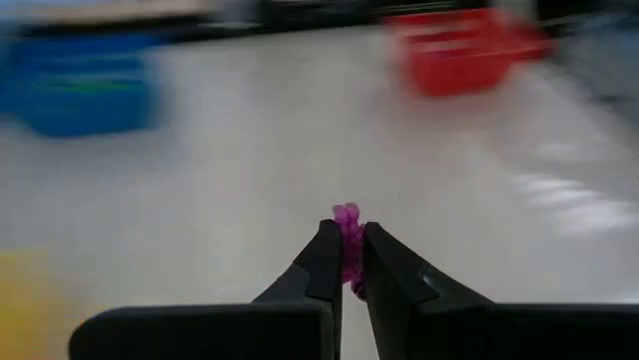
**Question:** Which way must the blue basket at <83, 95> move to reach the red basket at <462, 48>, left or right?
A. left
B. right
**Answer:** B.

**Question:** With the gripper camera view in mind, would the blue basket at <83, 95> be narrower than 100 mm?
A. No
B. Yes
**Answer:** A.

